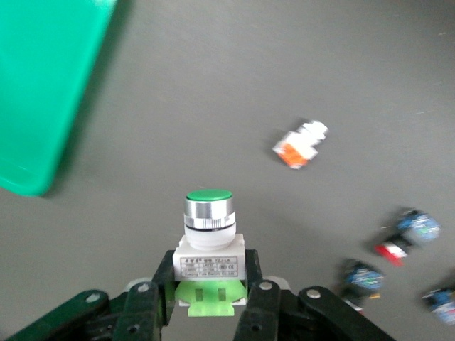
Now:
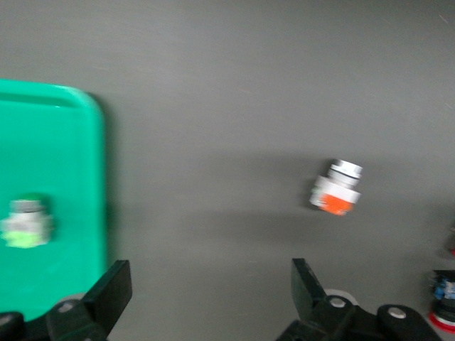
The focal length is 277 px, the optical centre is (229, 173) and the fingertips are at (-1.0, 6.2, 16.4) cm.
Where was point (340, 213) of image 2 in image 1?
[295, 167]
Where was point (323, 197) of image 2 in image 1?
[285, 145]
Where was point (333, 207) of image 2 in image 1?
[290, 157]
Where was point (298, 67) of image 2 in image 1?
[308, 26]
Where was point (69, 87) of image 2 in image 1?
out of view
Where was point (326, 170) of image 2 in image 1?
[297, 127]
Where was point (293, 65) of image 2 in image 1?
[304, 22]
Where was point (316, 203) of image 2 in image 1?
[277, 150]
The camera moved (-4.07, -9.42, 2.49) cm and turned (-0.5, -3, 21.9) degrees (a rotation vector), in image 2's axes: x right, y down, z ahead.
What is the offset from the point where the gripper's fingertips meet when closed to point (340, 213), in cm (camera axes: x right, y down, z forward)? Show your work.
Match in image 1: (295, 167)
Lens distortion: small
With the camera's turn undone = (295, 167) rotated by (0.5, 3, -21.9) degrees = (303, 137)
Disparity in y = 137 - 213 = -76 px
Pixels from centre = 137 - 173 = -36 px
Depth = (focal length · move down - pixels from centre · move ahead) / disparity = (277 · (-9.42) - (-36) · 2.49) / (-76) = (-2609.34 - (-89.64)) / (-76) = -2519.7 / (-76) = 33.2 cm
Right of the camera = (x - centre x) · depth / focal length = (340 - 229) · 33.2 / 277 = 13.3 cm
Down from the camera = (y - centre y) · depth / focal length = (213 - 173) · 33.2 / 277 = 4.8 cm
From the fingertips = (right, down, depth) - fingertips = (13.3, 4.8, 33.2) - (-1.0, 6.2, 16.4) = (14.3, -1.4, 16.8) cm
Would the fingertips close on that exact spot? no
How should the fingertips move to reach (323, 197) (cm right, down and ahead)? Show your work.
Match in image 1: (285, 145)
Lens distortion: small
With the camera's turn undone = (285, 145) rotated by (0.5, 3, -21.9) degrees = (285, 120)
Disparity in y = 120 - 197 = -77 px
Pixels from centre = 120 - 173 = -53 px
Depth = (focal length · move down - pixels from centre · move ahead) / disparity = (277 · (-9.42) - (-53) · 2.49) / (-77) = (-2609.34 - (-131.97)) / (-77) = -2477.37 / (-77) = 32.2 cm
Right of the camera = (x - centre x) · depth / focal length = (323 - 229) · 32.2 / 277 = 10.9 cm
Down from the camera = (y - centre y) · depth / focal length = (197 - 173) · 32.2 / 277 = 2.8 cm
From the fingertips = (right, down, depth) - fingertips = (10.9, 2.8, 32.2) - (-1.0, 6.2, 16.4) = (11.9, -3.4, 15.8) cm
Would the fingertips close on that exact spot? no
